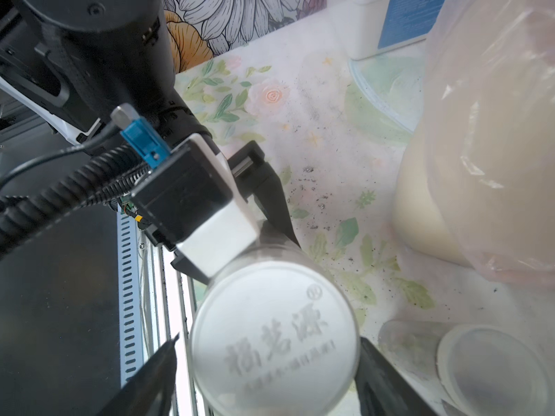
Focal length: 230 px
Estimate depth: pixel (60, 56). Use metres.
About 0.11 metres

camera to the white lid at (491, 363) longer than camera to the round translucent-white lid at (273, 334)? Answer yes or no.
Yes

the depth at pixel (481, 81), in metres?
About 0.14 metres

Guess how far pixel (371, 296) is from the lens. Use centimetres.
About 33 centimetres

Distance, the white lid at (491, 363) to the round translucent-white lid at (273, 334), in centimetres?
About 16 centimetres

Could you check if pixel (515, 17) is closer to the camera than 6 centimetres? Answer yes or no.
No

